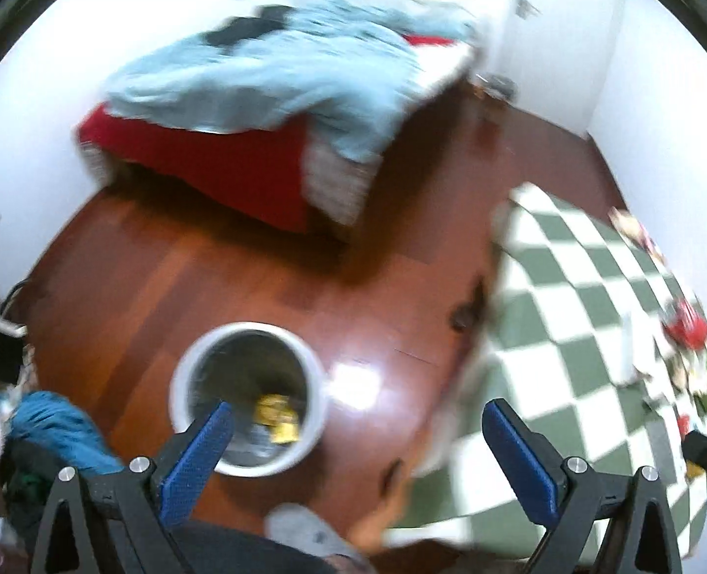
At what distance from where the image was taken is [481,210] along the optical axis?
3.519 ft

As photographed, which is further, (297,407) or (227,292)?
(227,292)

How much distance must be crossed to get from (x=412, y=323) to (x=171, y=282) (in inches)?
30.38

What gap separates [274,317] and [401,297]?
1.164 feet

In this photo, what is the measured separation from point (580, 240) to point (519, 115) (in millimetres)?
2157

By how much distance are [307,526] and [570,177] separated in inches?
76.75

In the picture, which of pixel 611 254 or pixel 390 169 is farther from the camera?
pixel 390 169

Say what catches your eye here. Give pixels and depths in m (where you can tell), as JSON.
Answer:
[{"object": "white trash bin", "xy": [248, 397], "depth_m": 0.587}, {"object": "crumpled yellow wrapper", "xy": [278, 416], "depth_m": 0.599}, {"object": "wooden floor", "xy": [157, 283], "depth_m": 0.872}, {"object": "desk", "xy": [576, 323], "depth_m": 0.305}, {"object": "red packet", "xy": [687, 325]}, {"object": "bed", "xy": [236, 175], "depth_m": 0.793}]

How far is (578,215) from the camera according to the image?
0.435m

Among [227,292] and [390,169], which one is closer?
[227,292]

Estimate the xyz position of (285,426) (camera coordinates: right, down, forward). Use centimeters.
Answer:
(-15.1, 30.4, 60.2)

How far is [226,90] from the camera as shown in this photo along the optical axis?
56.7 cm

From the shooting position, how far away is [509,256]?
0.379 metres

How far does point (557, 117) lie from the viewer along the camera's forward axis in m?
1.811

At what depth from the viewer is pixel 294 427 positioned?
1.983 ft

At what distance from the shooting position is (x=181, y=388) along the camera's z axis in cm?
41.3

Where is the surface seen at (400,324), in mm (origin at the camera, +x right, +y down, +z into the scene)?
(124, 98, 790)

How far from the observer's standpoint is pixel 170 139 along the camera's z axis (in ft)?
2.570
